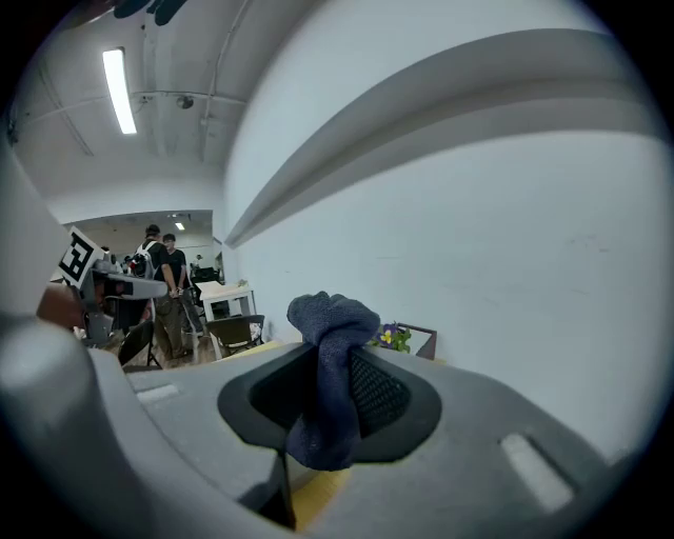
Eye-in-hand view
Estimate depth: point (218,337). Reply in plain English. Relative to the camera, point (218,337) sits at a depth of 107.0 cm.
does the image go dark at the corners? Yes, the corners are black, like a fisheye lens vignette.
Compute the depth of point (207,246) in camera coordinates. Reply in plain English. Point (207,246) appears at a camera distance of 342.1 cm.
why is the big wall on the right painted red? It isn't red, that wall is white.
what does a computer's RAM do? It holds the data and programs in use so the processor can get at them quickly.
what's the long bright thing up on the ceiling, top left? a fluorescent-style light fixture
Estimate the distance between the camera and the cloth at pixel (329,362). Reply in plain English. The depth at the cloth at pixel (329,362) is 9.2 cm.
